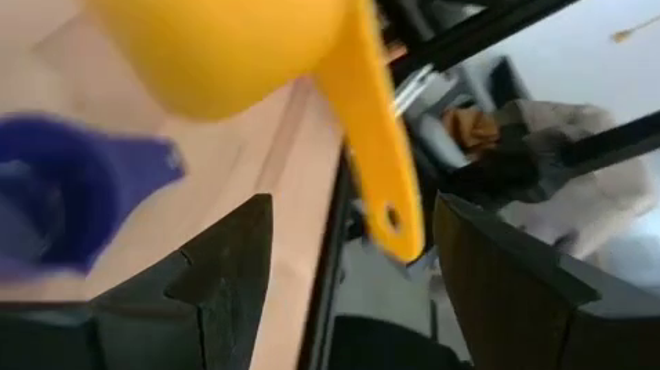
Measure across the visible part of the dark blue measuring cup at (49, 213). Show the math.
True size ≈ 7.6 cm
Edges: (36, 276), (69, 123)
Size in pixels = √((69 - 36)² + (276 - 123)²) = 157 px
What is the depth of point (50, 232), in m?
0.245
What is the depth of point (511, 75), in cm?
330.1
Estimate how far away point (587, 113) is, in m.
1.351
